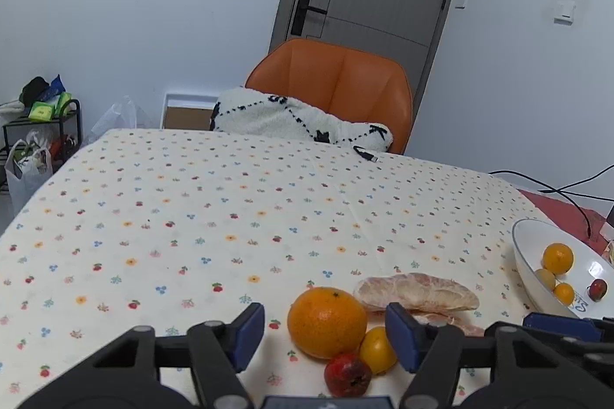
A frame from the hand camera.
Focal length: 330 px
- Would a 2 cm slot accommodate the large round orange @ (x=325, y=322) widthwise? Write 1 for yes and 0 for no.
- 0
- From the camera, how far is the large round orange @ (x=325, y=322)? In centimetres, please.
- I'd say 17 cm.
